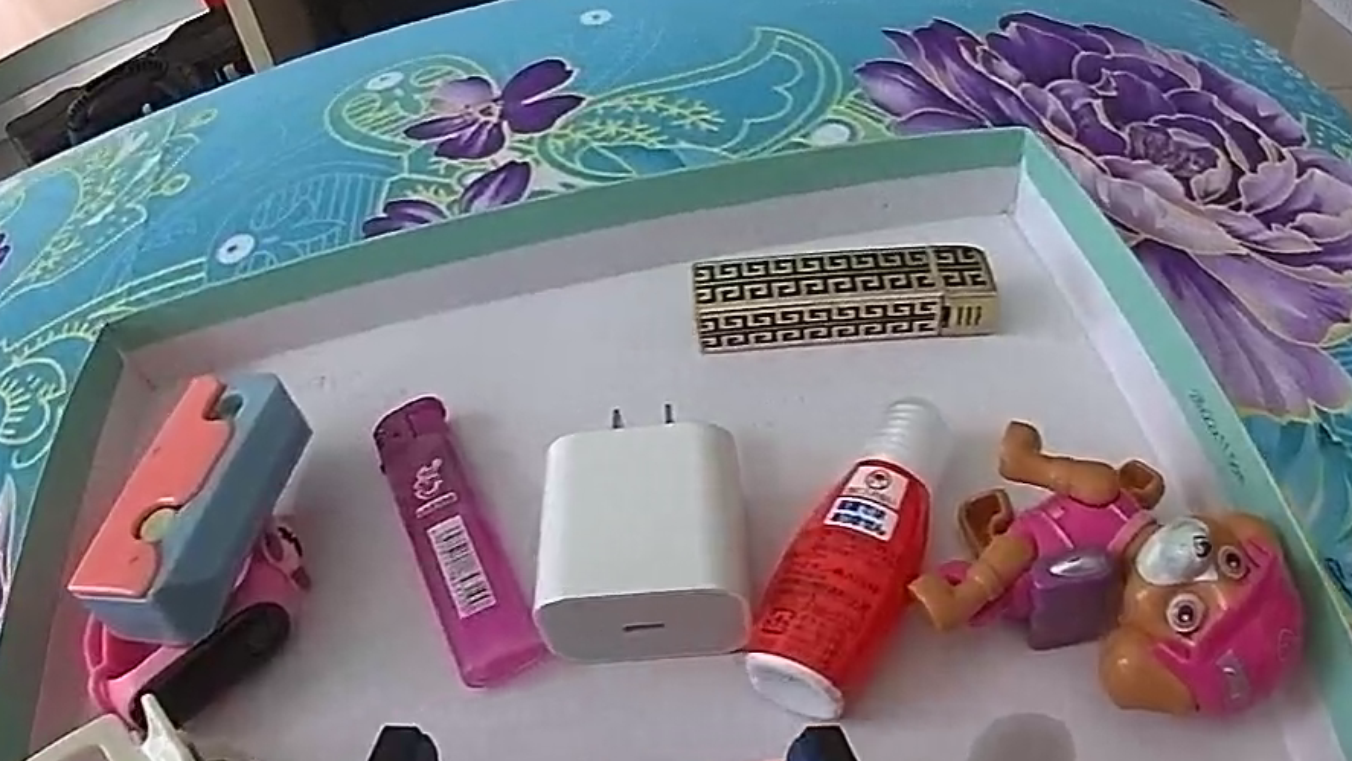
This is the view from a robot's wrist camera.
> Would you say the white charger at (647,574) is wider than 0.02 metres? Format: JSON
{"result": true}
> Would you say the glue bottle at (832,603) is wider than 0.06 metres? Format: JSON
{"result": false}
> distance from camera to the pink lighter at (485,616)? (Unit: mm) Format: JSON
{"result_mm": 198}
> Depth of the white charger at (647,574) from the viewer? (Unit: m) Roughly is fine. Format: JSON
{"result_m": 0.18}
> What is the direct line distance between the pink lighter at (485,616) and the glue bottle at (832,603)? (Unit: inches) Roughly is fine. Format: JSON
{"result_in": 3}
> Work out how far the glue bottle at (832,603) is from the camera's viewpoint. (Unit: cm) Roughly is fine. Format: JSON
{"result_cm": 17}
